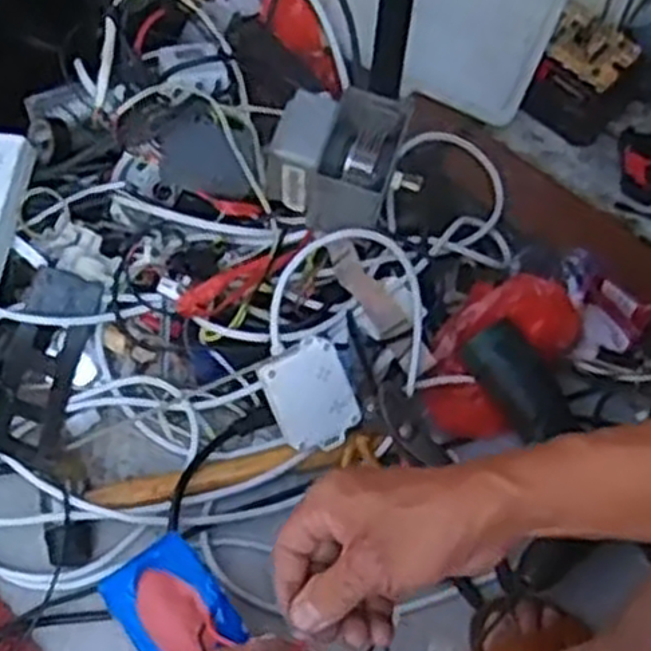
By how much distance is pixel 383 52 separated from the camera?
868 millimetres

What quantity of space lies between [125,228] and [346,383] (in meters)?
0.257

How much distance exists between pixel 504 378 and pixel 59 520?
388mm

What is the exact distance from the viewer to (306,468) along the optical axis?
2.793ft

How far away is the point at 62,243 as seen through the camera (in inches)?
36.55

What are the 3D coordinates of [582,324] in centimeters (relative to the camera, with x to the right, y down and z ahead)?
(23.1, 0.1, 92.9)

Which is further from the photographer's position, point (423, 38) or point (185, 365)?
point (423, 38)

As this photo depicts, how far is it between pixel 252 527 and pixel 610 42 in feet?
1.823

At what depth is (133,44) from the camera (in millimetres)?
949

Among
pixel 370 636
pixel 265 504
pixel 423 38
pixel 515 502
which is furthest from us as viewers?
pixel 423 38

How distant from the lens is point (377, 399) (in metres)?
0.854

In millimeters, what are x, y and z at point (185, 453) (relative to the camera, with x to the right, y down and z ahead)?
(-122, 112, 873)

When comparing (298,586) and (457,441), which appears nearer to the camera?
(298,586)

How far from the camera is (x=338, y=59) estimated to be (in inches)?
39.04

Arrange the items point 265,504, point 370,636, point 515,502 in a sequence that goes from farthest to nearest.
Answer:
point 265,504 > point 370,636 > point 515,502

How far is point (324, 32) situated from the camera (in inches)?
38.95

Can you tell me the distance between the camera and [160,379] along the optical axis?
2.922 feet

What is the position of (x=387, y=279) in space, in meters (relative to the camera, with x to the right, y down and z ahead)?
(0.053, -0.039, 0.884)

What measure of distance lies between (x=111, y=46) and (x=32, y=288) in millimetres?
240

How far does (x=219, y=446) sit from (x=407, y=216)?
0.285 meters

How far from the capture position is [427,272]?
91.3 cm

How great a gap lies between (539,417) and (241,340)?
259mm
